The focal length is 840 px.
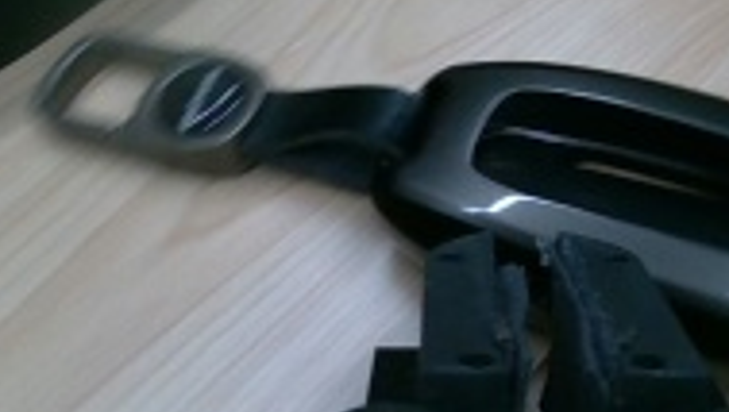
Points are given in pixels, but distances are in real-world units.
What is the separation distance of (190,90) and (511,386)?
0.093 m

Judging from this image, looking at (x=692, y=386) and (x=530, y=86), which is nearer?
(x=692, y=386)

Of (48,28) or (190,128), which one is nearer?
(190,128)

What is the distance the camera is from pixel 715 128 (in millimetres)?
98

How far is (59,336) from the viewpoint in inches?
5.15

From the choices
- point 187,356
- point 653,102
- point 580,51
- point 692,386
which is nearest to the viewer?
point 692,386

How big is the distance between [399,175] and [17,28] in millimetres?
91

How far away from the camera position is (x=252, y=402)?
120mm

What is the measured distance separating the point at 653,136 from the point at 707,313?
2.4 cm

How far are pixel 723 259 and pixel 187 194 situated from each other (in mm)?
86

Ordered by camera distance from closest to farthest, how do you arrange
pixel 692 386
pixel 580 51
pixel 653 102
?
pixel 692 386
pixel 653 102
pixel 580 51

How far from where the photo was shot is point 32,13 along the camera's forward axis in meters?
0.161

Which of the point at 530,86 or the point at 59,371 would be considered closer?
the point at 530,86

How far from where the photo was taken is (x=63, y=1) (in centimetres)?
16.4

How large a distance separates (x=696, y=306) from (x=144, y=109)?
0.098 meters

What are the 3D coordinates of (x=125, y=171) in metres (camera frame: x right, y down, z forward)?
(-0.040, -0.006, 0.147)

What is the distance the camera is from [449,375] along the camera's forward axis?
0.241ft

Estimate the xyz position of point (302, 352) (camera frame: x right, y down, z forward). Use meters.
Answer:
(-0.009, 0.022, 0.123)

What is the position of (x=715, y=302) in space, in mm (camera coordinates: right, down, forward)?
(40, 11, 91)

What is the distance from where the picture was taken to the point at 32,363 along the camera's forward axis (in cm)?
12.9

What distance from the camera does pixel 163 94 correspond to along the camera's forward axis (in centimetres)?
14.9

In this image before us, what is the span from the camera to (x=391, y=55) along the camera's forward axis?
0.153 meters

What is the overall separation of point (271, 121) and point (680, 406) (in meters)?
0.088
